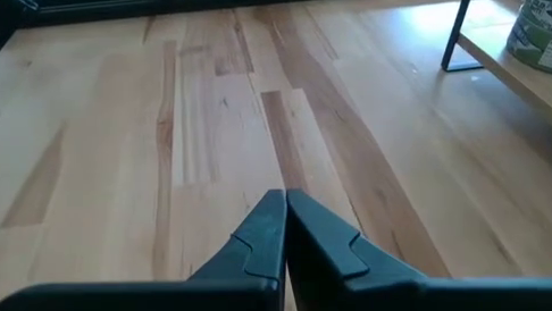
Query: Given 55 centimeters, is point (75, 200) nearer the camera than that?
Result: Yes
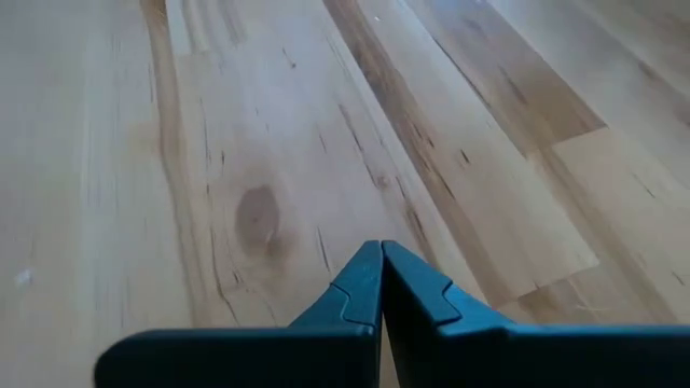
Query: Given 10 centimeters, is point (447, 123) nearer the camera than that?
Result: No
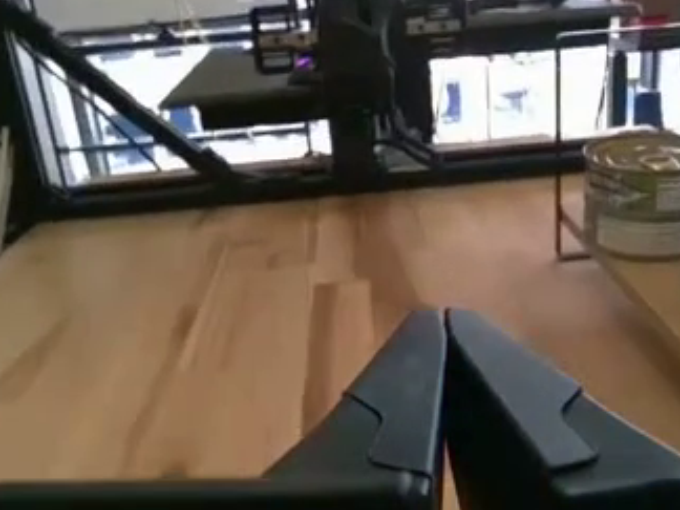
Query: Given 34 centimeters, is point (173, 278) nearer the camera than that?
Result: No
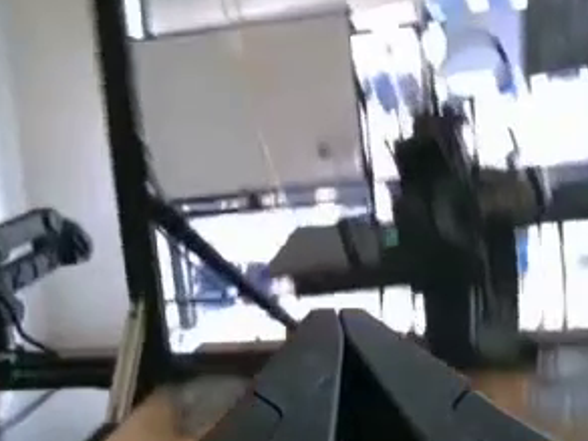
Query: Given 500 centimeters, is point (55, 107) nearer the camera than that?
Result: Yes
